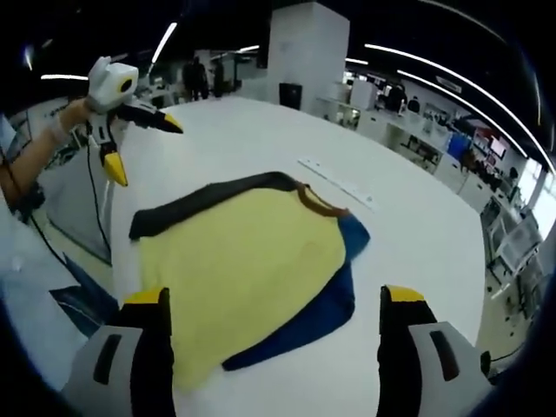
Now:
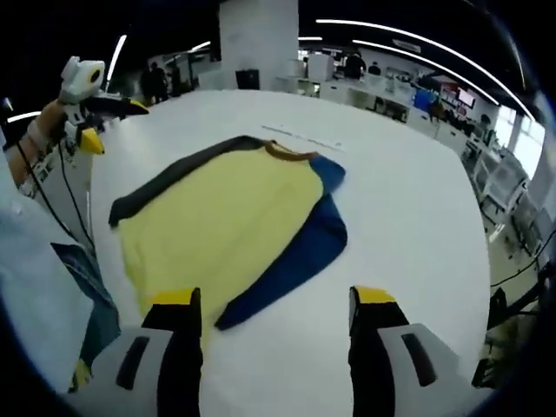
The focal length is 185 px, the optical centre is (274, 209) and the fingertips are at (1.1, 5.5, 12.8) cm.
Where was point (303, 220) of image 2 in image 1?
[320, 288]
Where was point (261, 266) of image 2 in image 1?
[272, 326]
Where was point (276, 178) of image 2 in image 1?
[303, 232]
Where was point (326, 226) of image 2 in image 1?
[338, 298]
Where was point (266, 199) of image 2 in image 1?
[289, 256]
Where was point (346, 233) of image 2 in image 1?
[353, 307]
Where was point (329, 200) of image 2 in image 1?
[348, 269]
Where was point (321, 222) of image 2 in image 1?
[334, 293]
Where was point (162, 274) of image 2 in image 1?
[179, 309]
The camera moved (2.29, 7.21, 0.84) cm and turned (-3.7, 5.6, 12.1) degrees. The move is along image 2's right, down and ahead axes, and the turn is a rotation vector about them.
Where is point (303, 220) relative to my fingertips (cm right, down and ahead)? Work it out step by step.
Match in image 1: (320, 288)
Lens distortion: too large to triangulate
Estimated depth ≈ 26.4 cm
Right of the camera = (x - centre x) × depth / focal length = (303 - 274) × 26.4 / 185 = 4.1 cm
Down from the camera = (y - centre y) × depth / focal length = (220 - 209) × 26.4 / 185 = 1.6 cm
Offset = (right, down, depth) - fingertips = (4.1, 1.6, 26.4) - (1.1, 5.5, 12.8) = (3.0, -3.9, 13.6) cm
Is that point where the fingertips would close? no
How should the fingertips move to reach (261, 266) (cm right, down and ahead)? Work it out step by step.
Match in image 1: (272, 326)
Lens distortion: too large to triangulate
Estimated depth ≈ 21.3 cm
Right of the camera ≈ -1.5 cm
Down from the camera ≈ 6.8 cm
Offset = (right, down, depth) - fingertips = (-1.5, 6.8, 21.3) - (1.1, 5.5, 12.8) = (-2.6, 1.3, 8.5) cm
Is that point where the fingertips would close? no
